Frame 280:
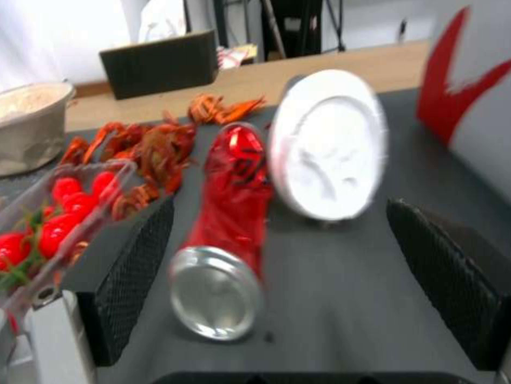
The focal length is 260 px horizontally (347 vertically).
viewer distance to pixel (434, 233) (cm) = 8.9
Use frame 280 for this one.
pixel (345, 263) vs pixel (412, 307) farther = pixel (345, 263)
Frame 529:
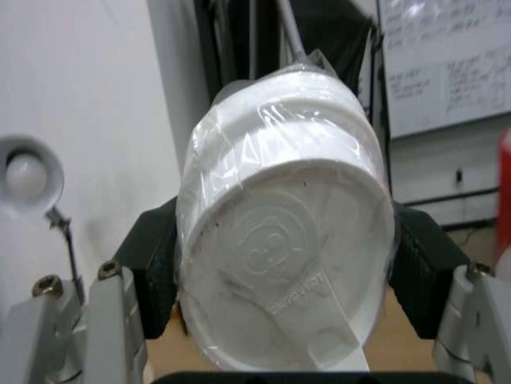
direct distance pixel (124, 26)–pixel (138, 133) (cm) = 20.1
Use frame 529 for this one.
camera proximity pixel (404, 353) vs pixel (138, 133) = pixel (404, 353)
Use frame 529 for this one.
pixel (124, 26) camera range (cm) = 65.6
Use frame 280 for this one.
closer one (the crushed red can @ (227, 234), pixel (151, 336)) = crushed red can @ (227, 234)
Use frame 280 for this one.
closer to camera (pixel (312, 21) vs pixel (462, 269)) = pixel (462, 269)
